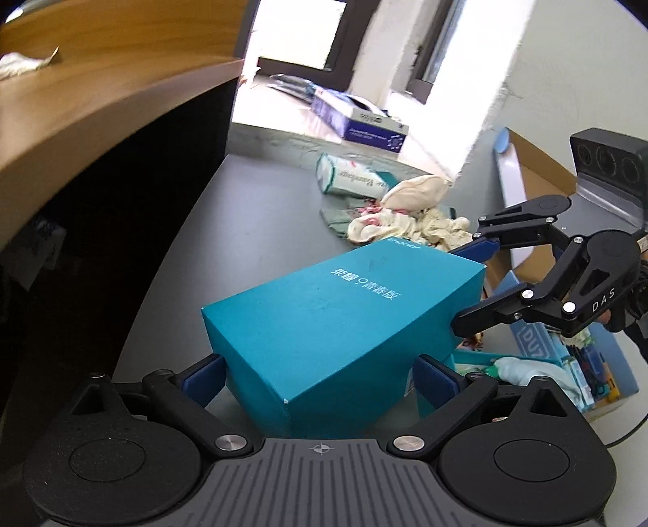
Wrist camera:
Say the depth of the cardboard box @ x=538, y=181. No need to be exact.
~0.48 metres

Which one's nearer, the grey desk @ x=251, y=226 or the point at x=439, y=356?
the point at x=439, y=356

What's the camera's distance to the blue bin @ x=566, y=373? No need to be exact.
~0.20 metres

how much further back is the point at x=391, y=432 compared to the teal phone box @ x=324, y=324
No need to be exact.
~0.07 metres

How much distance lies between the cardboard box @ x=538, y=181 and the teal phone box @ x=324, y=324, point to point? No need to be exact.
~0.60 metres

